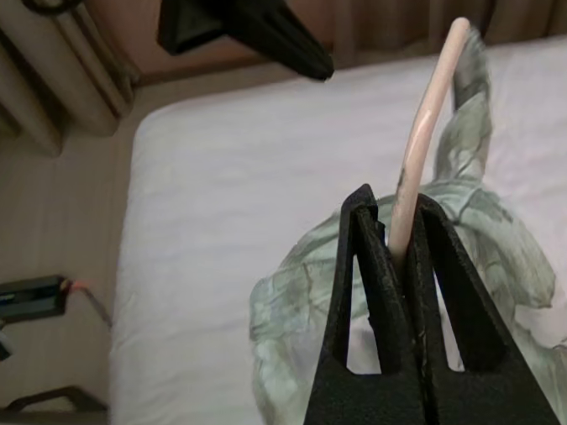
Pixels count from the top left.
What's the camera's distance to the spot at x=290, y=223?
Answer: 0.88 m
Work out how far the spot at x=118, y=228 is from the camera's viewpoint.
Answer: 1.69 m
Based on this photo, what's the distance between the spot at x=181, y=138 and the spot at x=290, y=223?
Answer: 0.28 m
Can you measure the spot at x=480, y=7 to the spot at x=77, y=139?
Answer: 1.48 m
At what distance from the camera does the spot at x=400, y=21 appear?
Answer: 2.01 m
What depth would a depth sensor at the camera report for the spot at x=181, y=138?
Answer: 1.01 m
